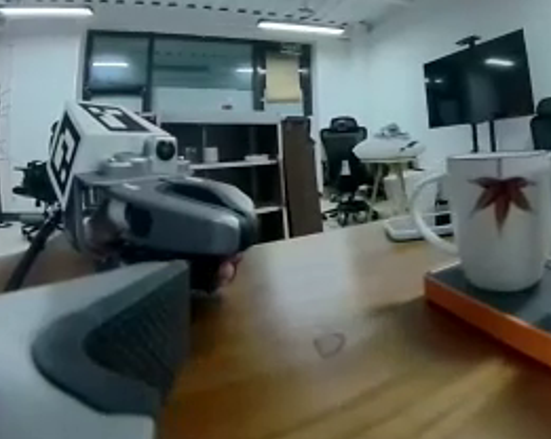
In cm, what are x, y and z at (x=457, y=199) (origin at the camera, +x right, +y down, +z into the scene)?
(12.5, -0.9, 20.0)

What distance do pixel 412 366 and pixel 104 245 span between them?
232mm

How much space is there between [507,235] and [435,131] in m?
3.752

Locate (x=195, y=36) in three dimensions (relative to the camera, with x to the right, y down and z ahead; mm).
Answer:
(-1360, -2638, 4422)

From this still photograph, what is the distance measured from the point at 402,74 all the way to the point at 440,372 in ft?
14.577

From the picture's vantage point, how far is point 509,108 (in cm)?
200.5

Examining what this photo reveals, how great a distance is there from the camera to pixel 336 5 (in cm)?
374.1

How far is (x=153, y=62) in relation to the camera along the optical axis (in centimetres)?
443.2

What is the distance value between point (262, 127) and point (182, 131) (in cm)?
54.7

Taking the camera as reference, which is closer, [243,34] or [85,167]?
[85,167]

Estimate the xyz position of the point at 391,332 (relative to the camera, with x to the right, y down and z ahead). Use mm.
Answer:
(75, 81, 214)

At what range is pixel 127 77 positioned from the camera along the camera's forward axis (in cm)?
442.7

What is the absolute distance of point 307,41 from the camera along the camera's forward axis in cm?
447.1

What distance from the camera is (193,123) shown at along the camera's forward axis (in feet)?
6.668

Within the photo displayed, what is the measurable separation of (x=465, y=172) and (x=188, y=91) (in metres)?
5.012

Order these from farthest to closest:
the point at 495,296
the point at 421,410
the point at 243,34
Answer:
the point at 243,34, the point at 495,296, the point at 421,410

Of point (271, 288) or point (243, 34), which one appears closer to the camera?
point (271, 288)

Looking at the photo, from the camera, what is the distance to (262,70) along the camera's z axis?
15.138 feet

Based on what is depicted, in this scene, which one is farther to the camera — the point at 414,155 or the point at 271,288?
the point at 414,155

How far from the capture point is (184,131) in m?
2.065

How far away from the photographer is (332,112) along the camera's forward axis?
469.2 cm

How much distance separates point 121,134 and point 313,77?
4827mm

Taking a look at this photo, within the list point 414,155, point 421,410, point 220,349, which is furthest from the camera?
point 414,155
